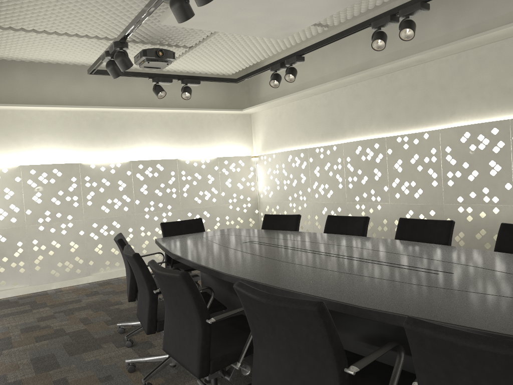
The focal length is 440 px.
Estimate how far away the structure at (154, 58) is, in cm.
433.3
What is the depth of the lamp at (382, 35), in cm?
288.0
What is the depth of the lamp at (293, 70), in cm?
368.8
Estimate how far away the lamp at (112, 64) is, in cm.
317.2
